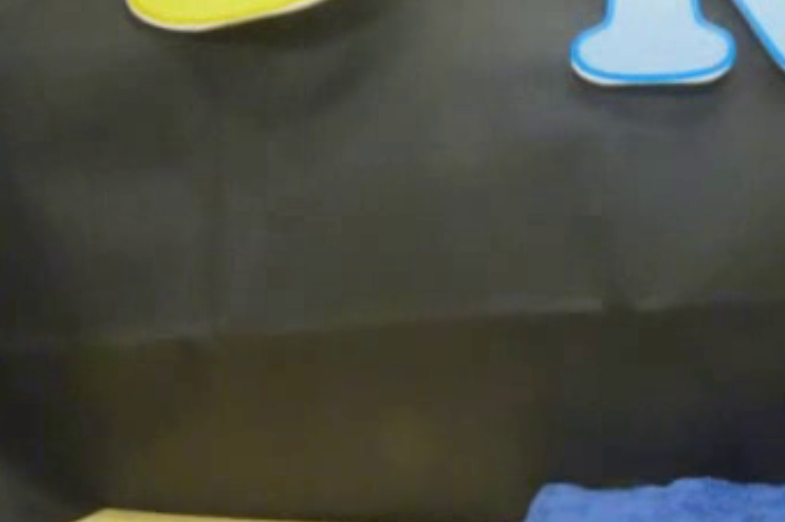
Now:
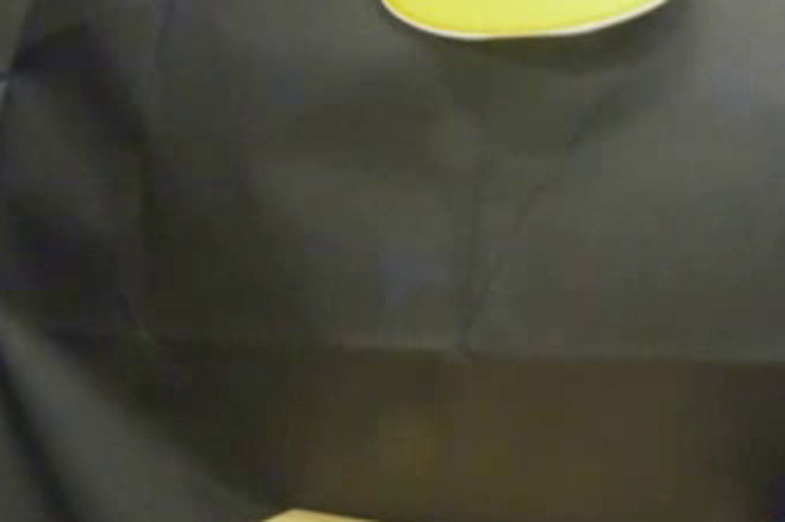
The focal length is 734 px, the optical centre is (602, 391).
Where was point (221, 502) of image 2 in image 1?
[42, 510]
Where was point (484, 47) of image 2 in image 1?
[221, 35]
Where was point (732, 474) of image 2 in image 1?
[509, 436]
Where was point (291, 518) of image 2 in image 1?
[98, 518]
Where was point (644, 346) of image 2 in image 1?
[384, 313]
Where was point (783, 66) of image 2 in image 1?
[519, 14]
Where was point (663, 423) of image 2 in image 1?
[414, 389]
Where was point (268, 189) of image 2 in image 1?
[39, 199]
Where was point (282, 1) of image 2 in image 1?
[48, 16]
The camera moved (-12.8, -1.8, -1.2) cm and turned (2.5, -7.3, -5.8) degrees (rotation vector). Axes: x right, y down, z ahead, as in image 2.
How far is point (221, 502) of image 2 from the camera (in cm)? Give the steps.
Same point in image 1: (42, 510)
Lens distortion: too large to triangulate
Depth ≈ 67.7 cm
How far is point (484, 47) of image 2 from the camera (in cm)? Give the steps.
Same point in image 1: (221, 35)
Lens distortion: too large to triangulate
Depth ≈ 58.5 cm
